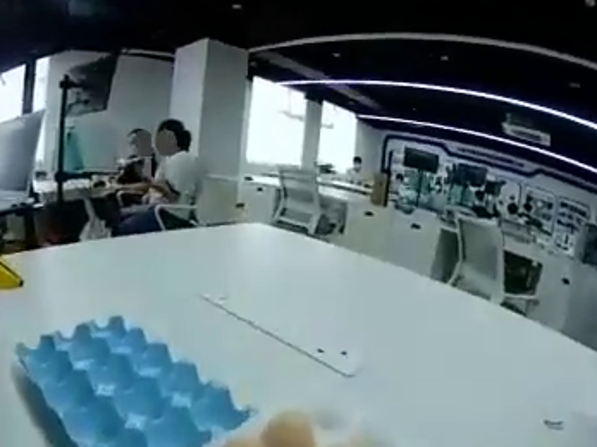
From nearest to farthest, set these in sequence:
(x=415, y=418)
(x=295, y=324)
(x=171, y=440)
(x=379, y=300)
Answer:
1. (x=171, y=440)
2. (x=415, y=418)
3. (x=295, y=324)
4. (x=379, y=300)

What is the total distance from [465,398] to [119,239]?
870 millimetres

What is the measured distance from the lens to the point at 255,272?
75.2 centimetres

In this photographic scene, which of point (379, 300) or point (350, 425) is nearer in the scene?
point (350, 425)

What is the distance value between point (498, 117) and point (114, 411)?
261.93 inches

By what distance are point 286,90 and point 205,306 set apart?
6.009 metres

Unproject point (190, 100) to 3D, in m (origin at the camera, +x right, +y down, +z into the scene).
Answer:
(-1.286, -1.627, 4.331)

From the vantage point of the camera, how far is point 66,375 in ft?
0.854

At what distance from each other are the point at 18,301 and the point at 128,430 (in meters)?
0.393

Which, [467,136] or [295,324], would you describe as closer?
[295,324]

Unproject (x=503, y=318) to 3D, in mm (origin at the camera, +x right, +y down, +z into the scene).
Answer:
(489, 186, 734)

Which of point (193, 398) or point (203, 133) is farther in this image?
point (203, 133)

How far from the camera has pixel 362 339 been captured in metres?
0.513

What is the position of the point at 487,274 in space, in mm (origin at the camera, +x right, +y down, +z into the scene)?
(1081, 219, 1850)

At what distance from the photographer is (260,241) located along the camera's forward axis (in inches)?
41.24

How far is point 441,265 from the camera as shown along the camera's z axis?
2551 millimetres

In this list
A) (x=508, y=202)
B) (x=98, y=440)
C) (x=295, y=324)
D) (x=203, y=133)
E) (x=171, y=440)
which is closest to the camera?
(x=98, y=440)

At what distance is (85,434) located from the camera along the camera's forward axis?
20.3 centimetres

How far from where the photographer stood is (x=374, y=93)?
19.741 feet

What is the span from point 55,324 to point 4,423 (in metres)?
0.211

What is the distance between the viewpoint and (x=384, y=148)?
653.3 cm

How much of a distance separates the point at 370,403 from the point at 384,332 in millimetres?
200

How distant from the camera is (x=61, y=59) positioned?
11.828ft
